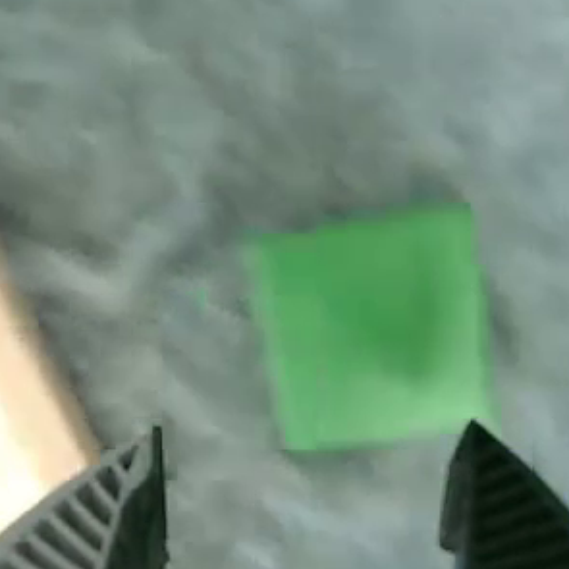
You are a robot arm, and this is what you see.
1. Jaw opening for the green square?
roughly 1.4 in
